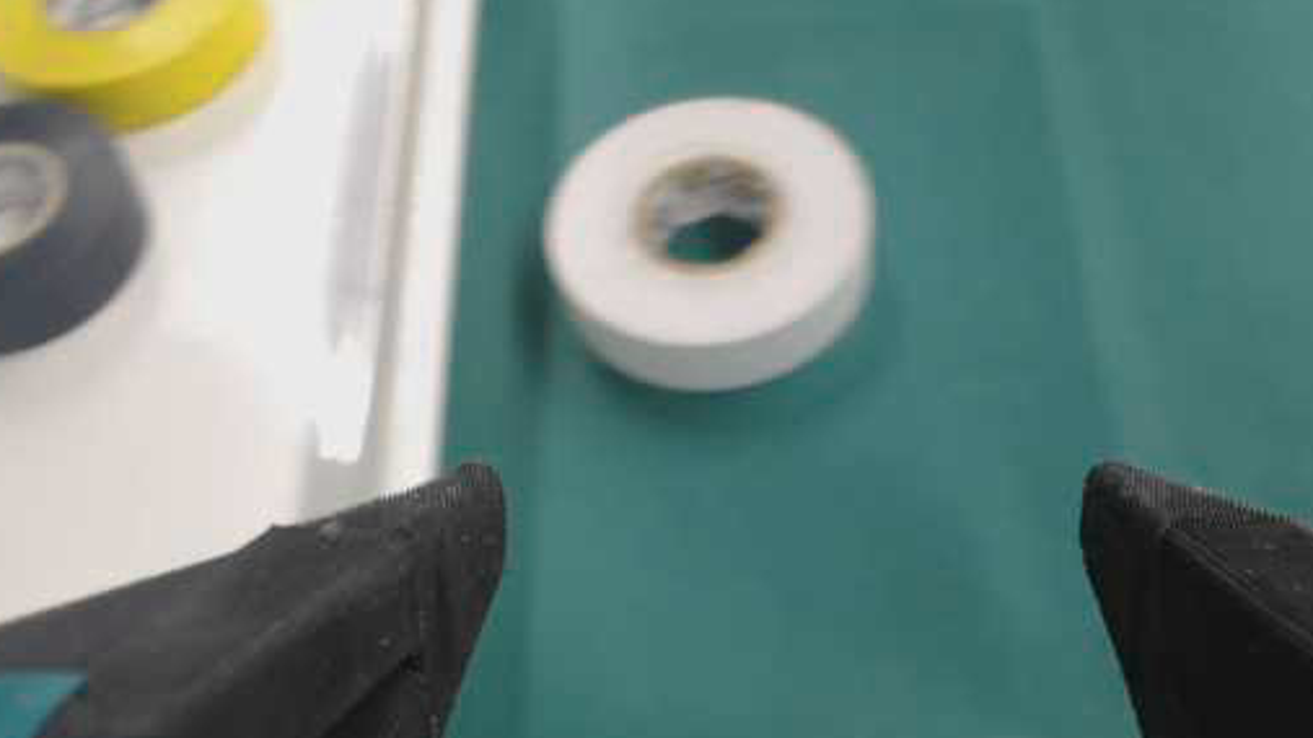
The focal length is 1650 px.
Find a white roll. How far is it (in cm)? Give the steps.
Pixel: (736, 322)
Edges: (545, 244), (871, 244)
Size in the image = 871 - 545 = 326 px
Actual size: about 7.7 cm
Depth = focal length * actual size / size in the image = 1650 * 7.7 / 326 = 39.0 cm
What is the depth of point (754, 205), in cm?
40.2
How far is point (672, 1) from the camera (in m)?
0.458
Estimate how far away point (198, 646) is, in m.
0.106
